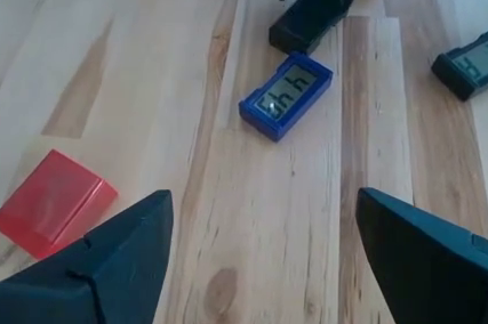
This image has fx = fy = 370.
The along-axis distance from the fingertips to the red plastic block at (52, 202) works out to 0.092 metres.
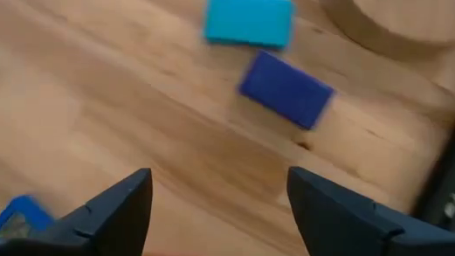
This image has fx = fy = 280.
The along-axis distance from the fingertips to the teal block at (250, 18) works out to 0.122 metres.
